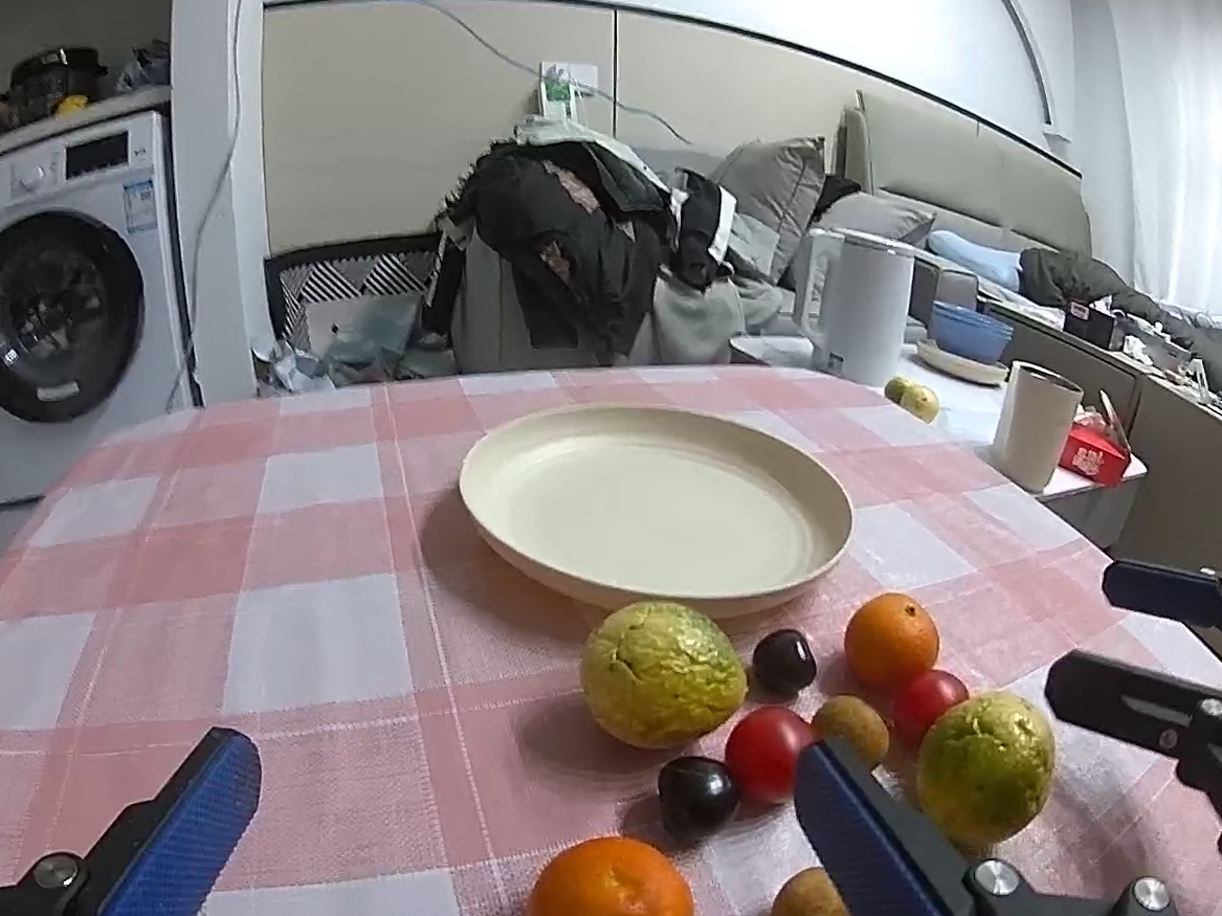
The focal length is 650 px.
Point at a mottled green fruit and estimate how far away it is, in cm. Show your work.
Position in the image: (660, 670)
Endpoints: (588, 705), (729, 641)
Size in pixels = √((729 − 588)² + (705 − 641)²) = 155 px
Actual size ≈ 4.8 cm
Depth = focal length × actual size / size in pixels = 650 × 4.8 / 155 = 20.1 cm
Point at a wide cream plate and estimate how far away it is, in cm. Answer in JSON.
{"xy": [614, 505], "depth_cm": 33.8}
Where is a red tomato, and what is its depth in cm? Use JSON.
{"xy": [764, 745], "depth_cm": 17.8}
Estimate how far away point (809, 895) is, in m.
0.14
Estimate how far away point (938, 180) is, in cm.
177.8
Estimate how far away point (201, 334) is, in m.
1.23
